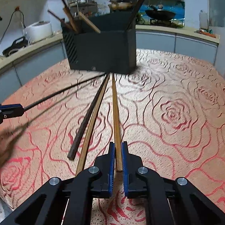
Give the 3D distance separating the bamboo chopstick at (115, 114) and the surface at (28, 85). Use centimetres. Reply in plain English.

Straight-line distance, the bamboo chopstick at (115, 114) to the surface at (28, 85): 34.9 centimetres.

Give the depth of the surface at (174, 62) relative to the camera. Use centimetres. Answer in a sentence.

From the lens, the surface at (174, 62) is about 37.0 centimetres away.

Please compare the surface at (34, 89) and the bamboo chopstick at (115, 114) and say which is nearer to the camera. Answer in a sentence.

Depth-wise, of the surface at (34, 89) and the bamboo chopstick at (115, 114), the nearer is the bamboo chopstick at (115, 114).

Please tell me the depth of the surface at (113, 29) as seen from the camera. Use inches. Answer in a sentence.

The depth of the surface at (113, 29) is 11.0 inches.

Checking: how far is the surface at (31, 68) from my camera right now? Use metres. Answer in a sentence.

Along the camera's viewing axis, the surface at (31, 68) is 0.671 metres out.

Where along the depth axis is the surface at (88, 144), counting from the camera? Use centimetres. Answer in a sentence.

The surface at (88, 144) is at a depth of 15.8 centimetres.

